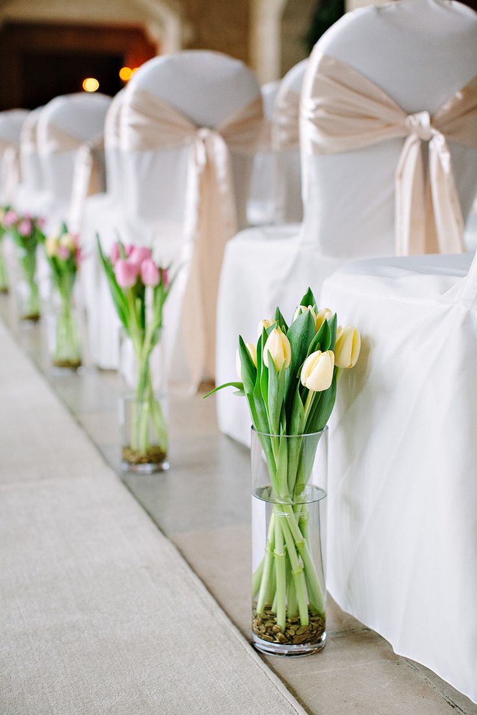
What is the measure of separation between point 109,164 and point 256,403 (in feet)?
9.29

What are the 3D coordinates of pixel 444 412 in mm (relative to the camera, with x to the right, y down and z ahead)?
(288, 77, 1211)

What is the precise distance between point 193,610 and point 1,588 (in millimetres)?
380

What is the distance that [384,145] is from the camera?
2.23 metres

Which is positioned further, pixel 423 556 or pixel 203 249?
pixel 203 249

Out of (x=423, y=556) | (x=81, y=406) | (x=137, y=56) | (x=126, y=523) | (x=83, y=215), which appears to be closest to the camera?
(x=423, y=556)

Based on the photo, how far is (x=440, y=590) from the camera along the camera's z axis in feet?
4.03

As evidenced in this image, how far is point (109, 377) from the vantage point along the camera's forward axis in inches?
136

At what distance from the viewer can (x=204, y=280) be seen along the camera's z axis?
329 centimetres

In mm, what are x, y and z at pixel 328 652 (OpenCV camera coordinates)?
(148, 484, 1422)

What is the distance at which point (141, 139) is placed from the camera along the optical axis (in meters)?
3.15

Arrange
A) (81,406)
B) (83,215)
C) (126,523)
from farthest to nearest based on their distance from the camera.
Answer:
(83,215) > (81,406) > (126,523)

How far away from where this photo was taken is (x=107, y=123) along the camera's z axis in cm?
379

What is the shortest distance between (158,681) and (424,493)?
0.49m

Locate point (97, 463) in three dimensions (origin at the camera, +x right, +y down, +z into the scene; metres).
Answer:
(-0.39, 0.29, 2.41)

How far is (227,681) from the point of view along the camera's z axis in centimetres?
131

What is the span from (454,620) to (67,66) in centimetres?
1505

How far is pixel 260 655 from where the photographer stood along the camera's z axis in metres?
1.41

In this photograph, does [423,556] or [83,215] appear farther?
[83,215]

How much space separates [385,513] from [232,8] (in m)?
11.4

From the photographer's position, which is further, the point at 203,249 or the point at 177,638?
the point at 203,249

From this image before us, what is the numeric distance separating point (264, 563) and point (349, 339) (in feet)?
1.27

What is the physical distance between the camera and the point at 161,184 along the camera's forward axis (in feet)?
10.8
